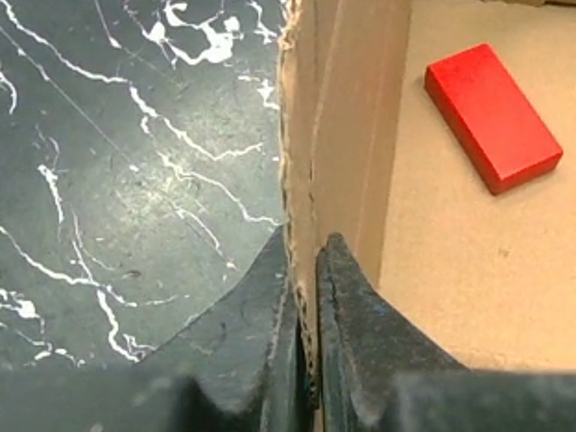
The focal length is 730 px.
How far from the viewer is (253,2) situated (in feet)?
1.07

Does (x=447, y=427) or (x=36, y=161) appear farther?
(x=36, y=161)

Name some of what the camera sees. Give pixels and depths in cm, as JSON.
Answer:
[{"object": "red block", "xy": [493, 117], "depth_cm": 27.6}]

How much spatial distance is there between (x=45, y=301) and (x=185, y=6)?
0.14m

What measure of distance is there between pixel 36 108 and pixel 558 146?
0.22m

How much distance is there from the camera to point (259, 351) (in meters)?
0.09

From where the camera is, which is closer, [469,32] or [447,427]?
[447,427]

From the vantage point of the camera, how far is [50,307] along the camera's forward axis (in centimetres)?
28.6

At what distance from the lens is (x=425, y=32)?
305 millimetres

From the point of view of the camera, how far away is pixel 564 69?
0.967ft

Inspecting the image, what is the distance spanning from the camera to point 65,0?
0.33m

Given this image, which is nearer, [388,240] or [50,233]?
[388,240]

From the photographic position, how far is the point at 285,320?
0.10 meters

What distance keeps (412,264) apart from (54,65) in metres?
0.18

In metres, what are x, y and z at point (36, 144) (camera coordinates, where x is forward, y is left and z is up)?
(0.310, 0.106, 0.031)

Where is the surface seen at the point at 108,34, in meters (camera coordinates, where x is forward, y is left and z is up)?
(0.325, 0.081, 0.082)

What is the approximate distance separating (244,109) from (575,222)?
0.14 meters

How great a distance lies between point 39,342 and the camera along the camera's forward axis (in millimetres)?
282
